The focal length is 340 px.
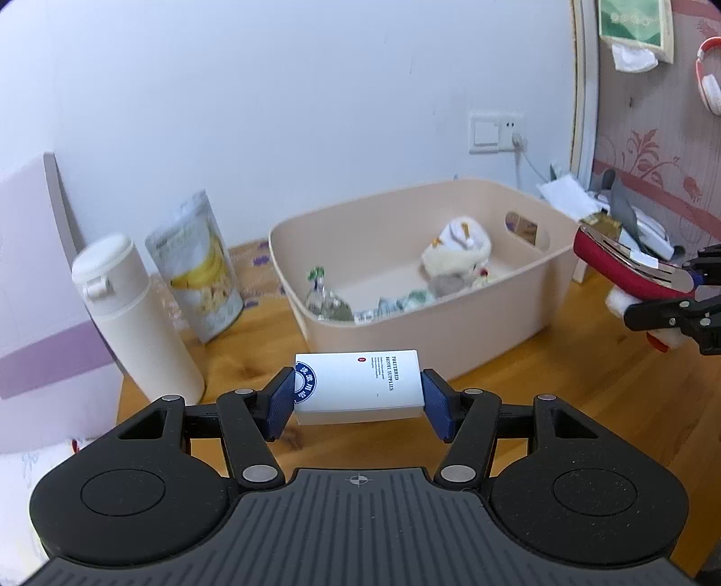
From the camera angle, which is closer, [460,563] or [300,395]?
[460,563]

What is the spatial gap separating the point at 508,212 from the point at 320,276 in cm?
25.6

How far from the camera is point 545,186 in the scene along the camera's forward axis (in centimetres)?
44.3

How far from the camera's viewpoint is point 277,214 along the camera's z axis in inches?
23.08

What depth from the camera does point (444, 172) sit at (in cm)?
66.3

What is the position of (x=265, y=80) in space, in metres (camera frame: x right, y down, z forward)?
(-0.151, -0.348, 0.450)

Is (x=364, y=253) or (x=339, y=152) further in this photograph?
(x=339, y=152)

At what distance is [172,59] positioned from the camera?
0.368 m

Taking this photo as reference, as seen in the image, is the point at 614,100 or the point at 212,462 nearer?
the point at 212,462

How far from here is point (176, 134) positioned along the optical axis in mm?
441

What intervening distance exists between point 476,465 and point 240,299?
0.410 metres

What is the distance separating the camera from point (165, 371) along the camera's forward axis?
0.872 ft

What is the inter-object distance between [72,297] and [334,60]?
59.4 cm

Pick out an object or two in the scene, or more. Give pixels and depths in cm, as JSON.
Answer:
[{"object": "wooden table", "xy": [586, 383], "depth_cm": 27.5}, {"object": "cream bottle", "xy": [135, 325], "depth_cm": 22.9}, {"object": "red clip", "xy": [631, 266], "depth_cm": 17.3}, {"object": "plush toy", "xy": [455, 253], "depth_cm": 39.1}, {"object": "beige bin", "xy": [518, 311], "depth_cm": 27.0}, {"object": "banana-chip pouch", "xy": [198, 271], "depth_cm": 35.9}]

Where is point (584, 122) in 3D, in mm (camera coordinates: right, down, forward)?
(626, -478, 684)

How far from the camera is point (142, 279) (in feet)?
0.764

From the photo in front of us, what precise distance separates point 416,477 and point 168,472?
52mm

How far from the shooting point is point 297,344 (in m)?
0.368
